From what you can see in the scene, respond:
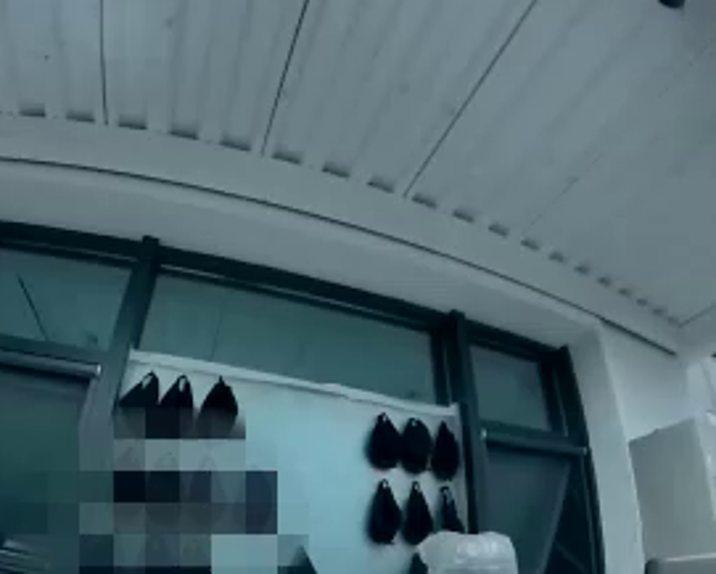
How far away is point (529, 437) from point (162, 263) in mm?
2148

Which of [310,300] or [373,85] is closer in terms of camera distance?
[373,85]

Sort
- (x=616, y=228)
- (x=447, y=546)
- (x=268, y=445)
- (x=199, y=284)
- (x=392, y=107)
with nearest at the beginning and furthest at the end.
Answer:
(x=447, y=546)
(x=268, y=445)
(x=392, y=107)
(x=199, y=284)
(x=616, y=228)

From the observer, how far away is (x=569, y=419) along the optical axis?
2.432 m

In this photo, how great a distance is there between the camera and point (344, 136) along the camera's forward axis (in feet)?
6.039

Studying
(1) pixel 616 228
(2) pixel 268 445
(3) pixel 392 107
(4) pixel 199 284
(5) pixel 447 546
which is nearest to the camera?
(5) pixel 447 546

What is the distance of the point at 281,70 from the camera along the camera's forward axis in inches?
61.97

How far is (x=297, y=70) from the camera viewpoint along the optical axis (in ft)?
5.192

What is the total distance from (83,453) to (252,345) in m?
0.937

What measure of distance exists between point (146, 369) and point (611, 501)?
2568 mm

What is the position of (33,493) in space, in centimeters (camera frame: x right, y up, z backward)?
(-129.1, -76.7, -111.0)

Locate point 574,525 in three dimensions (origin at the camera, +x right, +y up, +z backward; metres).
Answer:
(1.346, -1.299, -2.000)

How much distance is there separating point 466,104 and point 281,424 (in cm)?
158.6

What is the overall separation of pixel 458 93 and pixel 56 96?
1.701 metres

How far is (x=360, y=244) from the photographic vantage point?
6.426 ft

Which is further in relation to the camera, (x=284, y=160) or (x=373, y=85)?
(x=284, y=160)

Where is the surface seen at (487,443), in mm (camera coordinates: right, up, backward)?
(692, -767, -1947)

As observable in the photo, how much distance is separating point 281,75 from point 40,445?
5.915 feet

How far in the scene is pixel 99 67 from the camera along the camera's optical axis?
1.419 metres

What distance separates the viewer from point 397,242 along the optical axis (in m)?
2.062

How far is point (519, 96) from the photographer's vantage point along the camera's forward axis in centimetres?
170.7

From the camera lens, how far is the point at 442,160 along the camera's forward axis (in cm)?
196.2

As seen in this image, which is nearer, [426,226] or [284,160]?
[284,160]
